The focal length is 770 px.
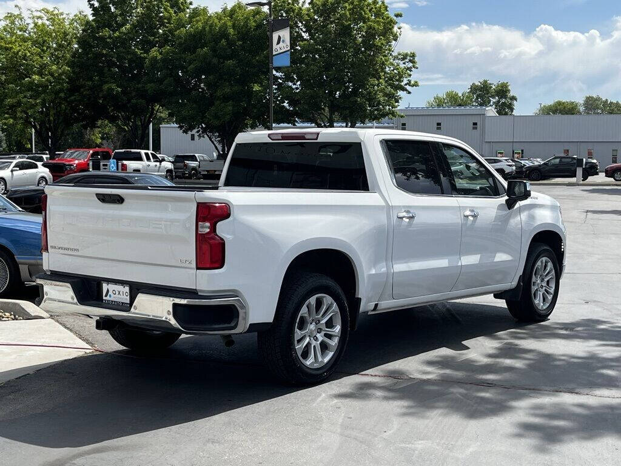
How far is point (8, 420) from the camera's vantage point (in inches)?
196

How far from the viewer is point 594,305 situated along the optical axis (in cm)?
911

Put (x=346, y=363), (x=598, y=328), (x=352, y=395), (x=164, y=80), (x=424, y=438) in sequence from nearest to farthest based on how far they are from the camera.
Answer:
1. (x=424, y=438)
2. (x=352, y=395)
3. (x=346, y=363)
4. (x=598, y=328)
5. (x=164, y=80)

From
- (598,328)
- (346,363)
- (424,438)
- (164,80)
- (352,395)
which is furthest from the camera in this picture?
(164,80)

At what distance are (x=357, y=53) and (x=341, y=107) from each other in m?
3.14

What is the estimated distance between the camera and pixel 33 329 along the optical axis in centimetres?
766

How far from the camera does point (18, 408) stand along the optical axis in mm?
5234

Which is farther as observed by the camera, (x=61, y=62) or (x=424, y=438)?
(x=61, y=62)

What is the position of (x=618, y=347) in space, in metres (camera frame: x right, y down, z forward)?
(2.81, 1.04, 7.00)

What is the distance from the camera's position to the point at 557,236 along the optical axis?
843 cm

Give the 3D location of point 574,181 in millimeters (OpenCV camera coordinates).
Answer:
(16762, -3291, 48750)

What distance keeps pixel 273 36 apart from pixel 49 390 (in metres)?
21.8

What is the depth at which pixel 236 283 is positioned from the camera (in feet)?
16.6

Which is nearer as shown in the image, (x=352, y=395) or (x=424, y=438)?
(x=424, y=438)

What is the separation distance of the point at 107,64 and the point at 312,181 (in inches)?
1738

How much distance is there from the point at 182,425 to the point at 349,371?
1.77 metres

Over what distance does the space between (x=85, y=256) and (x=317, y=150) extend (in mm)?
2157

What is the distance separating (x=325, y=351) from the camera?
5922mm

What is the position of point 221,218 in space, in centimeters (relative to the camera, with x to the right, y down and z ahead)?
(-58, -9, 496)

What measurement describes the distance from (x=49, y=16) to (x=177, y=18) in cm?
1241

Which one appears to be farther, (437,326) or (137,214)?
(437,326)

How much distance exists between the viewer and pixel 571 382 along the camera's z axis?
19.1ft

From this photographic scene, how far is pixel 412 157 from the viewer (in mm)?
6766
